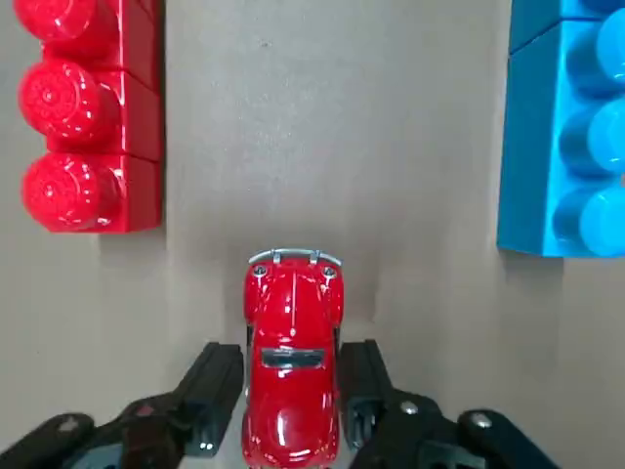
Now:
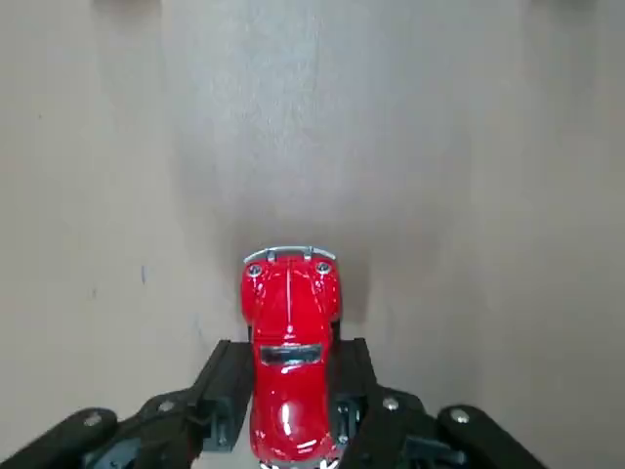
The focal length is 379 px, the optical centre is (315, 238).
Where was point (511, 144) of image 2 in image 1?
[479, 399]
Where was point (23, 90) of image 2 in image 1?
[23, 329]
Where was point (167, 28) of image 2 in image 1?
[169, 283]
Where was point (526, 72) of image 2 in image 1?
[496, 339]
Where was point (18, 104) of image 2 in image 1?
[15, 341]
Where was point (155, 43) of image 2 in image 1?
[157, 295]
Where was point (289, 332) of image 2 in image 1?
moved
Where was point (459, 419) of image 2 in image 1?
on the gripper
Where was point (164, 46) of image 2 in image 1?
[165, 298]
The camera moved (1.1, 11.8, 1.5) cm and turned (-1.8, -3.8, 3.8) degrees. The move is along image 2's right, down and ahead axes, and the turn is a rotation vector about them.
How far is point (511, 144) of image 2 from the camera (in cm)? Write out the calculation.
Match in image 1: (479, 399)
Lens distortion: small
Without the rotation = (479, 399) rotated by (1.8, 3.8, -3.8) degrees = (518, 378)
Shift in y = 378 − 144 = 234 px
Pixels from centre = 378 − 238 = 140 px
Depth = (focal length × move down − pixels from centre × move ahead) ÷ shift = (379 × 11.8 − 140 × 1.5) ÷ 234 = (4472.2 − 210) ÷ 234 = 4262.2 ÷ 234 = 18.2 cm
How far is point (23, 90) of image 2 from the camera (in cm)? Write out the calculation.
Match in image 1: (23, 329)
Lens distortion: small
Without the rotation = (23, 329) rotated by (1.8, 3.8, -3.8) degrees = (69, 330)
Shift in y = 330 − 90 = 240 px
Pixels from centre = 330 − 238 = 92 px
Depth = (focal length × move down − pixels from centre × move ahead) ÷ shift = (379 × 11.8 − 92 × 1.5) ÷ 240 = (4472.2 − 138) ÷ 240 = 4334.2 ÷ 240 = 18.1 cm
